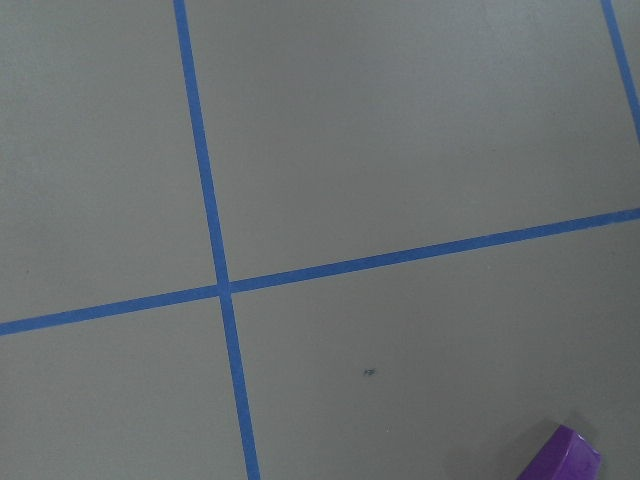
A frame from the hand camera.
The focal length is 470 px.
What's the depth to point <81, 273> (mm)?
It's about 391 mm away.
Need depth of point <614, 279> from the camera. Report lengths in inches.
Estimated at 16.3 in.
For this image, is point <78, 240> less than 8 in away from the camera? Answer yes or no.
No.
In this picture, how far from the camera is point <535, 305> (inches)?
Its depth is about 16.0 in.
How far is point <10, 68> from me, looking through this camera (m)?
Maybe 0.408 m.
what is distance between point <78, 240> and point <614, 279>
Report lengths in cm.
It's about 46.8 cm.
